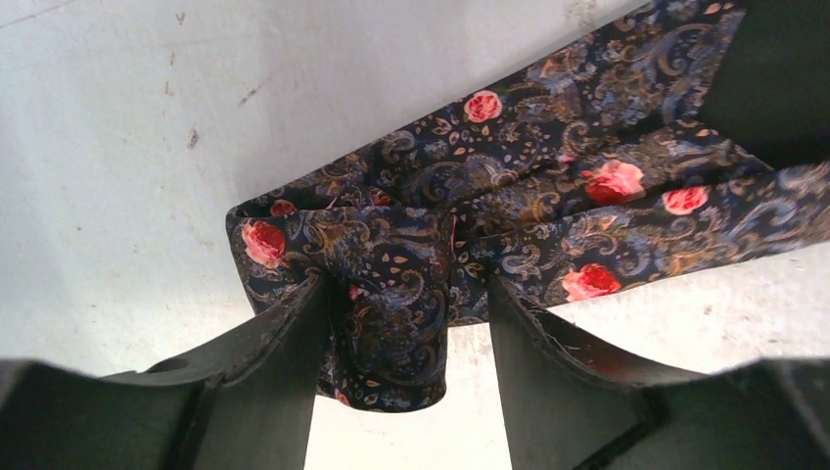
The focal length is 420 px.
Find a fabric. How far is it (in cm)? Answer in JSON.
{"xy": [560, 186], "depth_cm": 14.4}
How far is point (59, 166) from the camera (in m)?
0.18
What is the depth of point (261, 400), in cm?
7.6
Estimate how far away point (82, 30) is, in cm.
16.5
